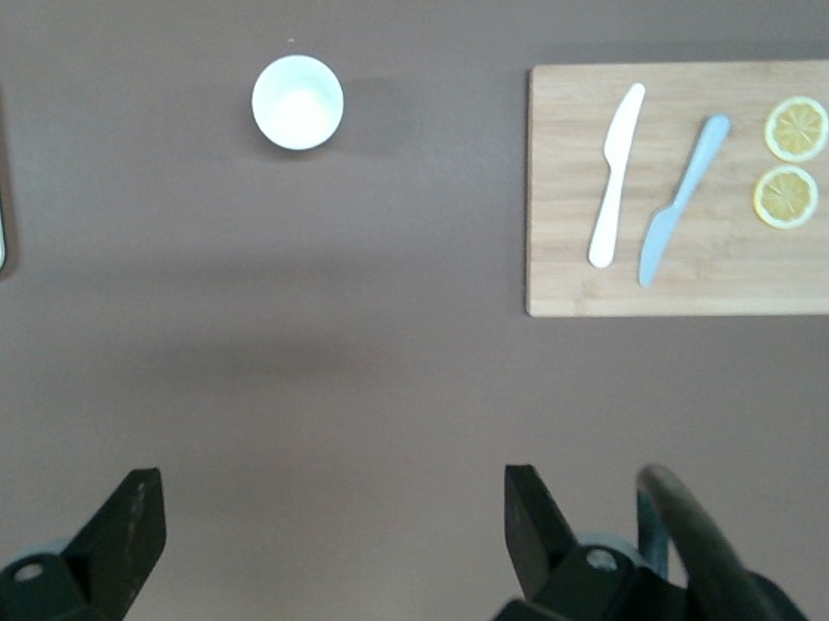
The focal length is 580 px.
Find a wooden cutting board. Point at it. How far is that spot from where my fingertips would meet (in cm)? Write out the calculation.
Where the fingertips would meet: at (333, 475), depth ≈ 16.4 cm
Wooden cutting board: at (570, 202), depth ≈ 54.9 cm
Ahead = object depth − fingertip depth = 54.9 − 16.4 = 38.5 cm
Right of the fingertips ≈ 20.0 cm
Down from the fingertips ≈ -11.8 cm
Distance = √(ahead² + right² + down²) = √(38.5² + 20.0² + (-11.8)²) = 45.0 cm
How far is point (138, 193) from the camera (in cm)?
57.4
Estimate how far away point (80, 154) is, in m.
0.571
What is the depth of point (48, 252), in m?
0.583
